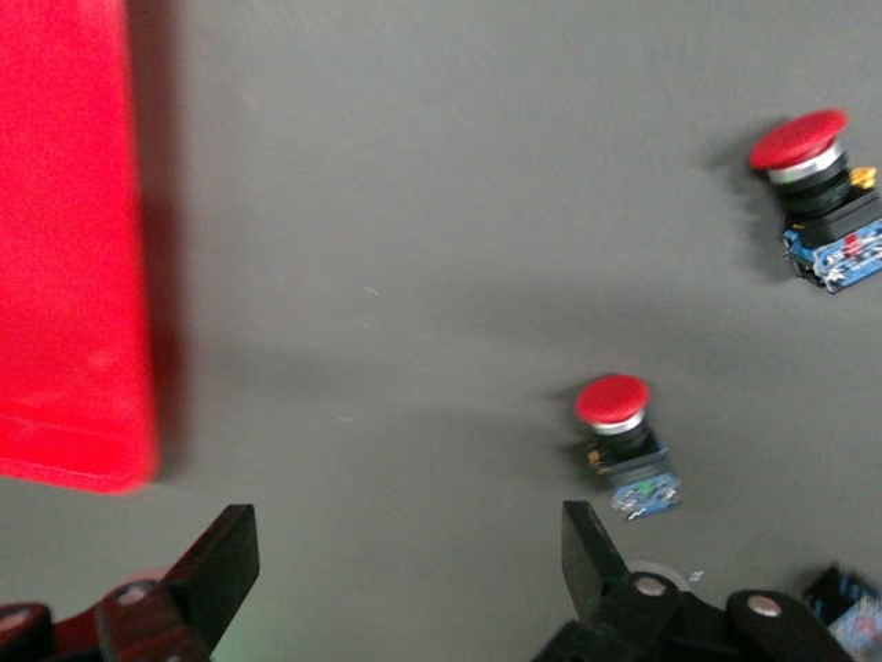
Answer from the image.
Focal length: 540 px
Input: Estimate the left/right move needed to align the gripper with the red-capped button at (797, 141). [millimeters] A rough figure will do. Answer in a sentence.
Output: The lateral offset of the red-capped button at (797, 141) from the gripper fingertips is 159 mm to the right.
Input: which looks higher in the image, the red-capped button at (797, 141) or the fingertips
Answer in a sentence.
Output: In the image, the red-capped button at (797, 141) appears higher than the fingertips.
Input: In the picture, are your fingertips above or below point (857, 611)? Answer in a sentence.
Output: The fingertips appear above point (857, 611) in the picture.
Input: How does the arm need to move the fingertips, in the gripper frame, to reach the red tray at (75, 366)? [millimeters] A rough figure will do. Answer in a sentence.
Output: Relative to the jaws and in their own frame, the red tray at (75, 366) is 228 mm to the left, 28 mm up and 179 mm forward.
